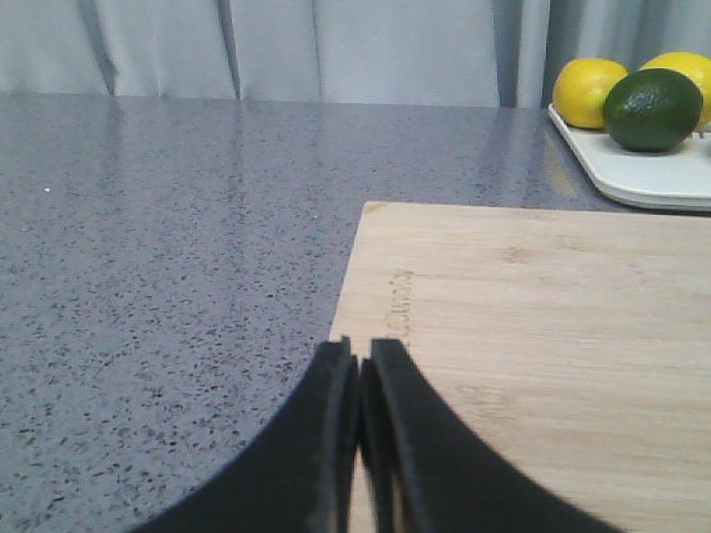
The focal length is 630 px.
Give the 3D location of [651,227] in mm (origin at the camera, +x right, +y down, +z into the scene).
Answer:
(161, -22, 344)

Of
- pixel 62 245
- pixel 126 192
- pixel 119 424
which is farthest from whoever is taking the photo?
pixel 126 192

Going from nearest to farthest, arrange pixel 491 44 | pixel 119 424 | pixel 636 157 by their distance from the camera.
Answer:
1. pixel 119 424
2. pixel 636 157
3. pixel 491 44

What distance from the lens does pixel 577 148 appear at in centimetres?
48.9

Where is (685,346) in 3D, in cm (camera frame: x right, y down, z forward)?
(12.6, 3.0, 24.4)

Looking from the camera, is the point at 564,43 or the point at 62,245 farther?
the point at 564,43

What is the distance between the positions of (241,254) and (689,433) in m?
0.228

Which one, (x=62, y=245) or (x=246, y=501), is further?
(x=62, y=245)

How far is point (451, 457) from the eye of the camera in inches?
3.08

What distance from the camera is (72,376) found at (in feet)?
0.816

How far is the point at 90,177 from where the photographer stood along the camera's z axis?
1.496ft

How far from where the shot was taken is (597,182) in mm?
425

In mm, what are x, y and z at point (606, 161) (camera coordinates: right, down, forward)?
(197, -83, 495)

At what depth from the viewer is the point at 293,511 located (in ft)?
0.216

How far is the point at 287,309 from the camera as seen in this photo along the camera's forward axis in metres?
0.293

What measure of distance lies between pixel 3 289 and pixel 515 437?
9.81 inches

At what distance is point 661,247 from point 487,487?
289 mm

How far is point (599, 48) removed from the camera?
652 mm

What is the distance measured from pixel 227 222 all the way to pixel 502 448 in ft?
0.789

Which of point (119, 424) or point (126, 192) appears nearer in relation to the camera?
point (119, 424)

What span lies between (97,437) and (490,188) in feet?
1.021

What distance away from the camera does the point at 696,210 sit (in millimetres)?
401

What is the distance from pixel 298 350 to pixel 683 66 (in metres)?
0.473
